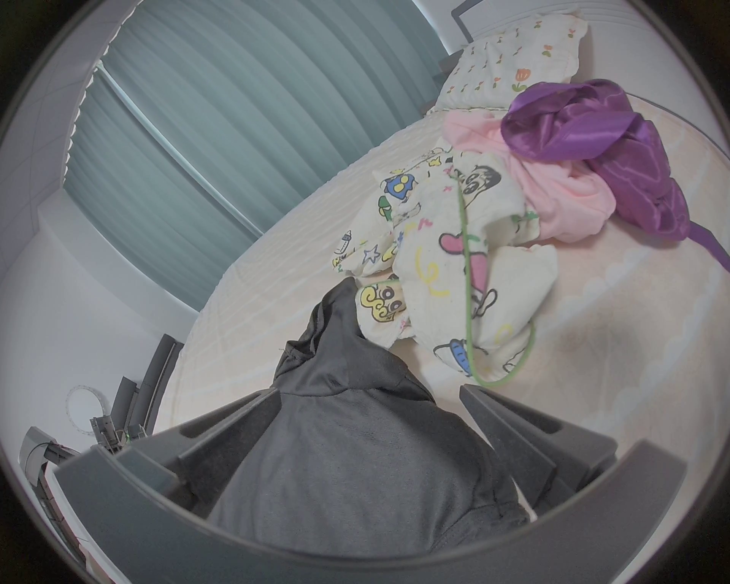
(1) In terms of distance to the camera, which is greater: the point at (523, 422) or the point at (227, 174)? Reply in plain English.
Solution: The point at (227, 174).
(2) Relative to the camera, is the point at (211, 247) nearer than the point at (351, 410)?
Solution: No.
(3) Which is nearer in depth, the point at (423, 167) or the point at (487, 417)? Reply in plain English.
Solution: Going with the point at (487, 417).
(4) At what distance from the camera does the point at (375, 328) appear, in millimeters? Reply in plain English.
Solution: I'd estimate 145 mm.
